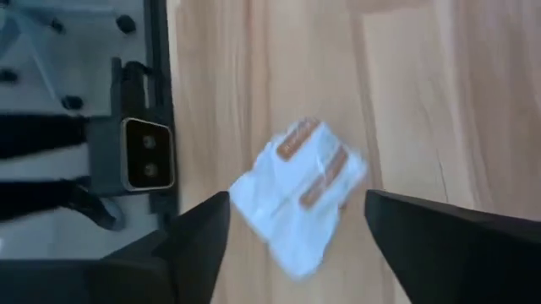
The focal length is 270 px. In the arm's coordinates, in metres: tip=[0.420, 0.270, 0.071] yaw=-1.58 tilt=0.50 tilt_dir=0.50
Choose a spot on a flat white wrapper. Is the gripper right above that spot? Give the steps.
Flat white wrapper: at (301, 190)
Where the gripper would land: (313, 191)
Error right in the picture ≈ -0.007 m
Error up in the picture ≈ 0.001 m
Picture right, in the arm's axes = (cos(yaw), sin(yaw)) = (cos(-1.58), sin(-1.58)) = (-0.009, -1.000)
Picture up, in the arm's axes = (-sin(yaw), cos(yaw)) = (1.000, -0.009)
Move = error right × picture right + error up × picture up = -0.007 × (-0.009, -1.000) + 0.001 × (1.000, -0.009) = (0.001, 0.007) m
Goal = tip + move = (0.420, 0.270) + (0.001, 0.007) = (0.421, 0.277) m
Distance to move = √(0.001² + 0.007²) = 0.007 m
Lined up (within 0.02 m)? 0.007 < 0.02, so yes
